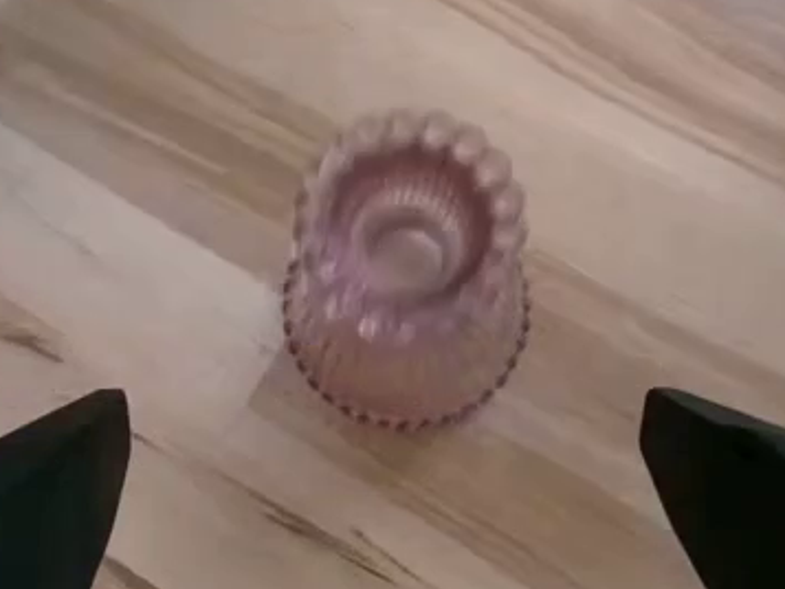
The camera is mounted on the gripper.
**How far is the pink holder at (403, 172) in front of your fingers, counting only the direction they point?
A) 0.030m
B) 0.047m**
A

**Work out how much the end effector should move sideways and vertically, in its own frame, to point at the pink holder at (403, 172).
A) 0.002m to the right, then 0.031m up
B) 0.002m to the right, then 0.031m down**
A

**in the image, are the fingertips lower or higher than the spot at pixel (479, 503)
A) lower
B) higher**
B

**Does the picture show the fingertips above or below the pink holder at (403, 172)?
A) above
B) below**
B

